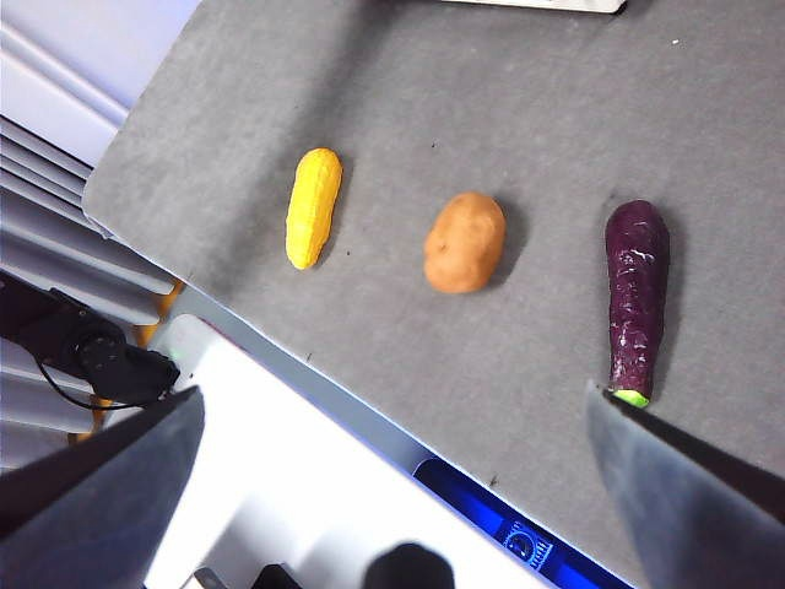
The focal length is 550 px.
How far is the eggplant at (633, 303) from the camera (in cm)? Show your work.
Physical size ≈ 3.7 cm
Endpoints: (610, 304), (665, 303)
Size in pixels = √((665 − 610)² + (304 − 303)²) = 55 px
Depth = focal length × physical size ÷ size in pixels = 550 × 3.7 ÷ 55 = 37.0 cm
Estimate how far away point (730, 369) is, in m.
0.380
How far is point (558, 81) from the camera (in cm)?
52.1
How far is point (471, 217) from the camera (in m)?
0.452
